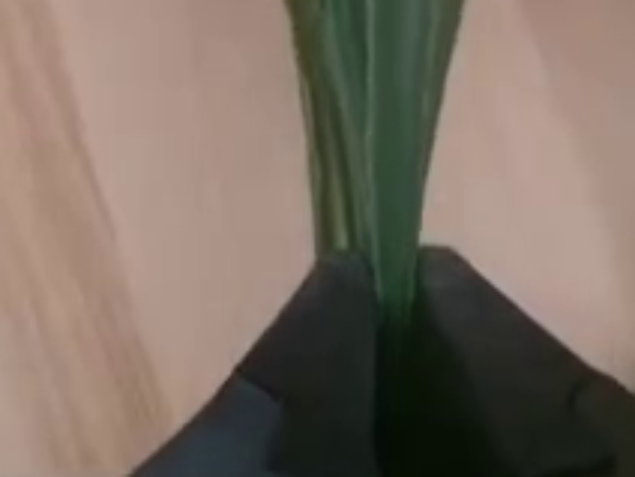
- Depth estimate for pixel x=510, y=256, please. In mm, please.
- It's roughly 193 mm from the lens.
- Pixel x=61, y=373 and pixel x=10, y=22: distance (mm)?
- Estimated: 73 mm.
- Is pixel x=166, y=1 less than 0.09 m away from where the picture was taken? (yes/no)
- No.
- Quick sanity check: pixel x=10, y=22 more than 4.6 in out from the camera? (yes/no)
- Yes.
